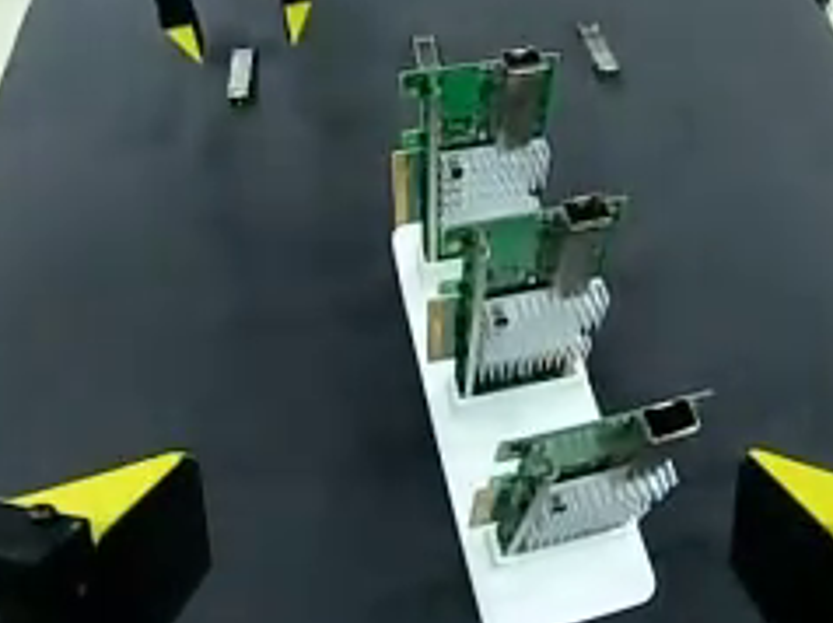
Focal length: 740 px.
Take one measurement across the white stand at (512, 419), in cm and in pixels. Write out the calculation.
Real size ≈ 7.8 cm
Edge pixels: (435, 440), (594, 398)
Size in the image = √((594 − 435)² + (440 − 398)²) = 164 px
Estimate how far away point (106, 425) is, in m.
0.330
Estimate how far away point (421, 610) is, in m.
0.290
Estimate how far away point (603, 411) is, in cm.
35.5
